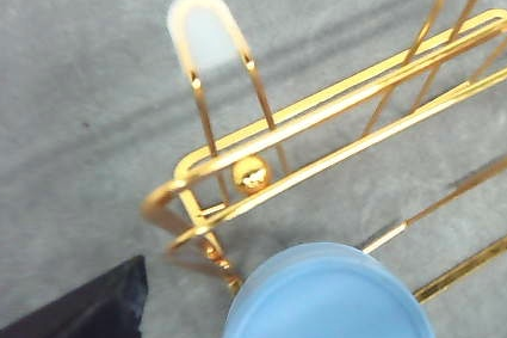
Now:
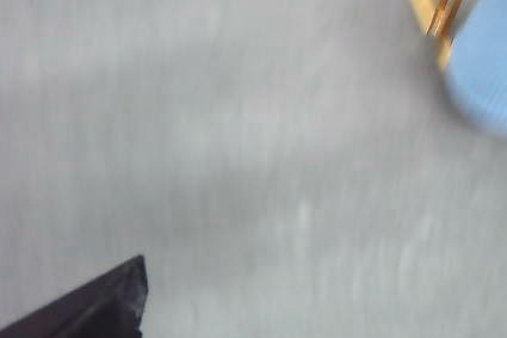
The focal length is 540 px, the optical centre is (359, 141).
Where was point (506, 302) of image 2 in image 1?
out of view
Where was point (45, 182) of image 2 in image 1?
out of view
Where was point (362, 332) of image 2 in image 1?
out of view
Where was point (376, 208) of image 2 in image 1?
out of view
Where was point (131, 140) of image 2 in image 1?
out of view
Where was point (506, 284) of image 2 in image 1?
out of view
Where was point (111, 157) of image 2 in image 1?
out of view
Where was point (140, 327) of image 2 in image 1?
on the gripper
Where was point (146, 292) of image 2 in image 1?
on the gripper
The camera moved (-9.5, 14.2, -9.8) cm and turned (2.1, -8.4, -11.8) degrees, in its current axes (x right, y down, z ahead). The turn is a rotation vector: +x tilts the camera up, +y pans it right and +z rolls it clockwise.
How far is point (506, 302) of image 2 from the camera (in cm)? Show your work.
In image 1: out of view, so can't triangulate
Depth by eye ≈ 33.0 cm
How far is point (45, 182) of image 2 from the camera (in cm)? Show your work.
In image 1: out of view, so can't triangulate
Depth by eye ≈ 34.0 cm
